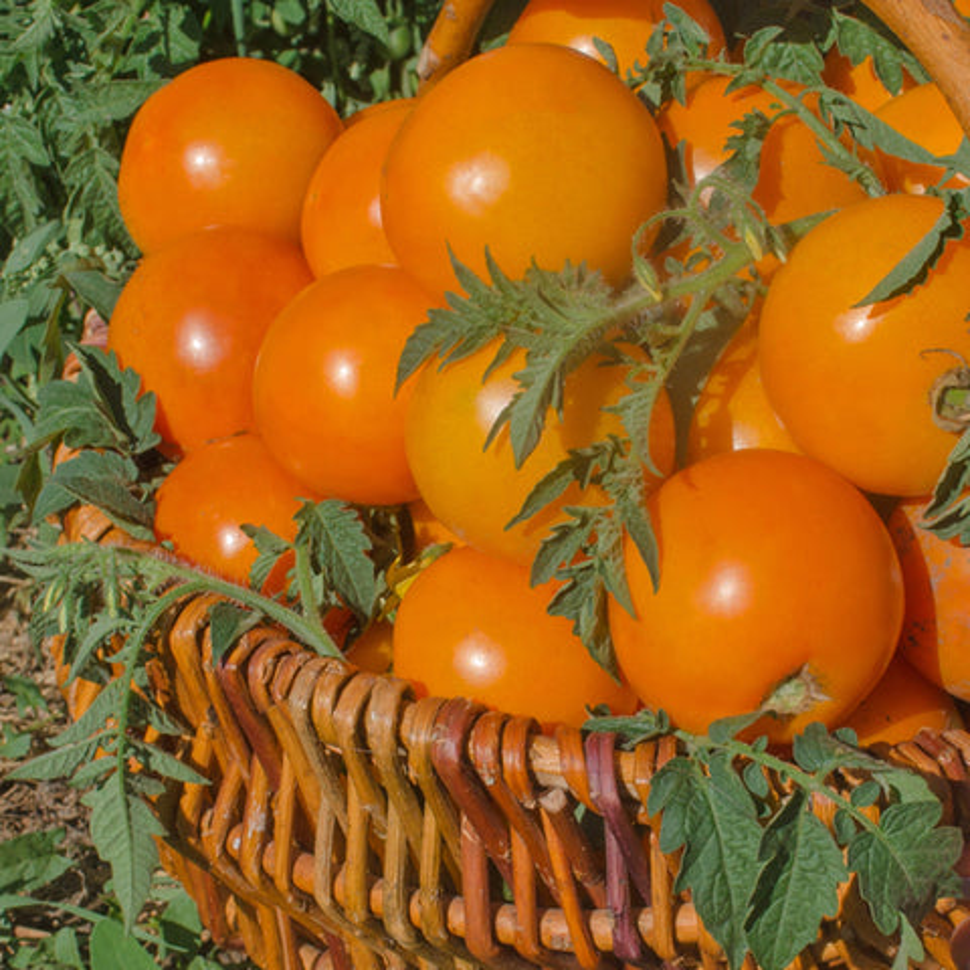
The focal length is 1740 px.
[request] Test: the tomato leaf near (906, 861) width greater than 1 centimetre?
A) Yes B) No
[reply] A
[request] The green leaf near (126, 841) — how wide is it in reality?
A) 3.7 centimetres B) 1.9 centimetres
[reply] B
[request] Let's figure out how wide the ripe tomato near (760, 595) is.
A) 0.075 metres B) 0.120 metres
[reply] A
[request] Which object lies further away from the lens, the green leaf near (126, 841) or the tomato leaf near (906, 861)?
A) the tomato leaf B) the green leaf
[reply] B
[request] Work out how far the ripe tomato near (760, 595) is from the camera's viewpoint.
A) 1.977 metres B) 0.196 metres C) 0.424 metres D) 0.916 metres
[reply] C
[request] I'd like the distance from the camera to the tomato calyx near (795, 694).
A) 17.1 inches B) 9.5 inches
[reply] A
